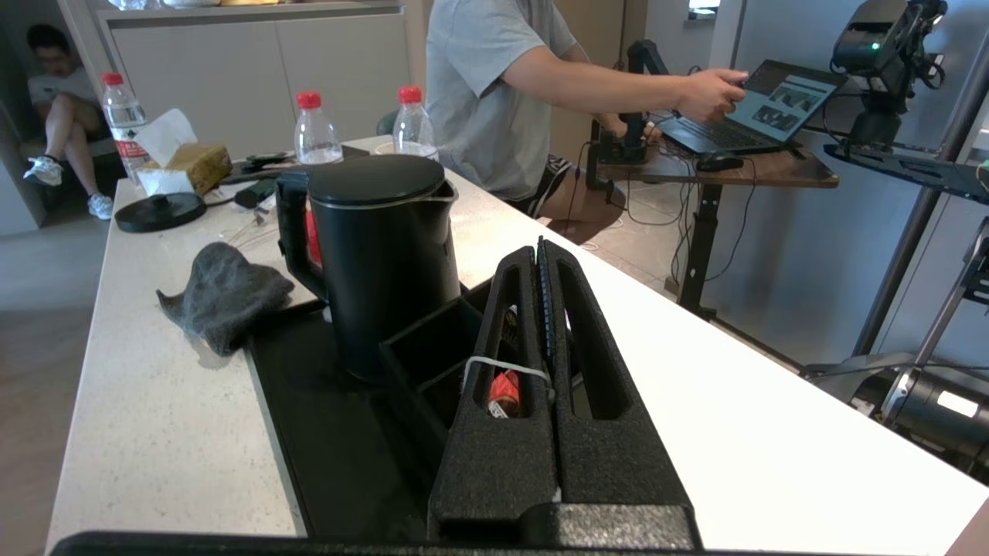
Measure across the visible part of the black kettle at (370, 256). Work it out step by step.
True size ≈ 21.0 cm
Endpoints: (365, 157), (377, 383)
Size in pixels = √((377 - 365)² + (383 - 157)²) = 226 px
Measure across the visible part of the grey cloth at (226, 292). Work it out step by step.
True size ≈ 11.2 cm
Endpoints: (185, 331), (256, 265)
Size in pixels = √((256 - 185)² + (331 - 265)²) = 97 px
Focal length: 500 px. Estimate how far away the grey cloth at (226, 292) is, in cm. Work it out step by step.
Depth = focal length × true size / size in pixels = 500 × 11.2 / 97 = 57.7 cm
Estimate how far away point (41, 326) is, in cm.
215.2
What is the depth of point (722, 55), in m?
1.642
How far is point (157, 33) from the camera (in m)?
1.695
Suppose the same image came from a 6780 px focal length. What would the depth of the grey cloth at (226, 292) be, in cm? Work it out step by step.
Depth = focal length × true size / size in pixels = 6780 × 11.2 / 97 = 782.8 cm
